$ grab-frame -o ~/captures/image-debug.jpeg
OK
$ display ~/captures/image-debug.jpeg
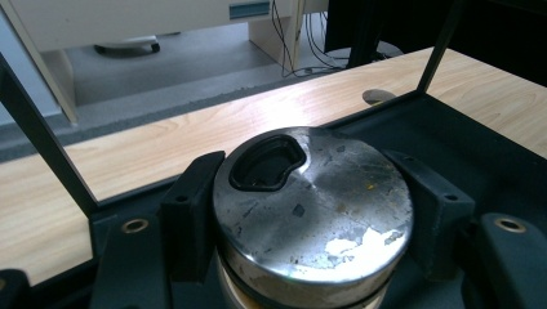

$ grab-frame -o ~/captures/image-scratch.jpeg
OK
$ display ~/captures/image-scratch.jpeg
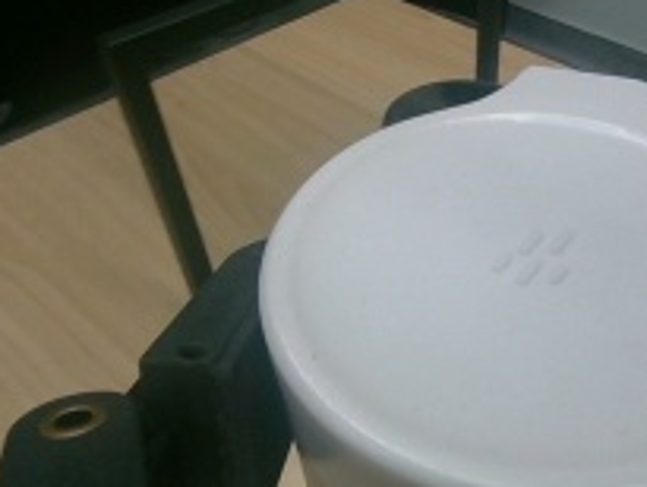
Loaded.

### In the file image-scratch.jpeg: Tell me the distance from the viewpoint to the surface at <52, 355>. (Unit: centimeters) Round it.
33

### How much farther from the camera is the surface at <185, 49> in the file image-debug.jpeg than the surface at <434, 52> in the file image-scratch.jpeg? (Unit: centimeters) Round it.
152

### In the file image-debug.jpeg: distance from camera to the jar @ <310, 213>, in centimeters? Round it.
7

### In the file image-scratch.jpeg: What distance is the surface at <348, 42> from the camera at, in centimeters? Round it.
54

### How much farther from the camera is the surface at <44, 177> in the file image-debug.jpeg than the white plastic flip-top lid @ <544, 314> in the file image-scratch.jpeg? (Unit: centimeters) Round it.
20

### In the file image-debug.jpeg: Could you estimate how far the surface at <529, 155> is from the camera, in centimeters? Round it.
31

